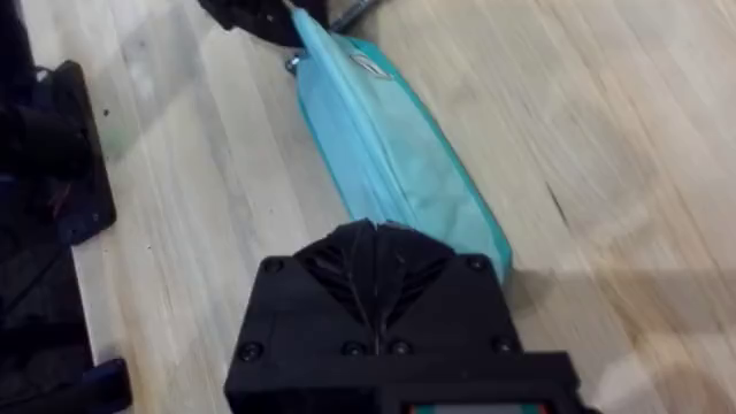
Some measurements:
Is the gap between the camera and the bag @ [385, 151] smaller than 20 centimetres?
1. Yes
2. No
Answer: 2
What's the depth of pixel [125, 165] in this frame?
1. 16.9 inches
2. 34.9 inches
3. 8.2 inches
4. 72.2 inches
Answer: 1
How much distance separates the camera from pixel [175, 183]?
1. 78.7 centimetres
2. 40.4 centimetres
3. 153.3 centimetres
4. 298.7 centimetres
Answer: 2
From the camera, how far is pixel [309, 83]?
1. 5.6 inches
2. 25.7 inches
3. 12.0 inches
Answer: 3
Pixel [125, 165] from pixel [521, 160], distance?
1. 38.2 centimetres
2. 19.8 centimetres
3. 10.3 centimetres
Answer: 1
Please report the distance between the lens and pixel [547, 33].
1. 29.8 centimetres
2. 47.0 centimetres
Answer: 1
